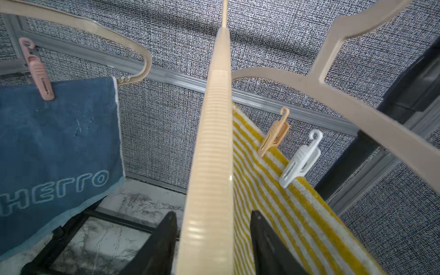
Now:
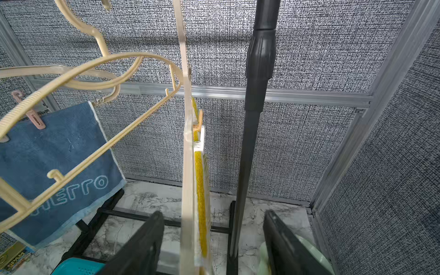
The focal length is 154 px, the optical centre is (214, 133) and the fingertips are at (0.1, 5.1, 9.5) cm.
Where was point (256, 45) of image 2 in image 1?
[425, 68]
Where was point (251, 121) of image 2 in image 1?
[359, 149]
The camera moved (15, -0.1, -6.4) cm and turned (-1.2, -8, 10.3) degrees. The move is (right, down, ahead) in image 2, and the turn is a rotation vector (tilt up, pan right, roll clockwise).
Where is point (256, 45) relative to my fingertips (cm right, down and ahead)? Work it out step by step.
Same point in image 1: (425, 68)
Lens distortion: small
With the camera's turn undone = (425, 68) rotated by (1.2, 8, -10.3) degrees = (485, -1)
Parallax in x = 485 - 256 = 229 px
Pixels from centre = 485 - 214 = 271 px
Depth = (focal length × move right - pixels from centre × move ahead) / parallax = (154 × 15 - 271 × (-6.4)) / 229 = (2310 - (-1734.4)) / 229 = 4044.4 / 229 = 17.7 cm
Right of the camera ≈ 4.8 cm
Down from the camera ≈ -9.4 cm
Offset = (right, down, depth) - fingertips = (4.8, -9.4, 17.7) - (0.1, 5.1, 9.5) = (4.7, -14.5, 8.2) cm
Between the fingers? no
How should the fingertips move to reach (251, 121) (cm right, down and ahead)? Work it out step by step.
Same point in image 1: (359, 149)
Lens distortion: small
With the camera's turn undone = (359, 149) rotated by (1.2, 8, -10.3) degrees = (406, 116)
Parallax in x = 406 - 251 = 155 px
Pixels from centre = 406 - 214 = 192 px
Depth = (focal length × move right - pixels from centre × move ahead) / parallax = (154 × 15 - 192 × (-6.4)) / 155 = (2310 - (-1228.8)) / 155 = 3538.8 / 155 = 22.8 cm
Right of the camera = (x - centre x) × depth / focal length = (251 - 214) × 22.8 / 154 = 5.5 cm
Down from the camera = (y - centre y) × depth / focal length = (121 - 133) × 22.8 / 154 = -1.8 cm
Offset = (right, down, depth) - fingertips = (5.5, -1.8, 22.8) - (0.1, 5.1, 9.5) = (5.4, -6.9, 13.3) cm
Between the fingers? no
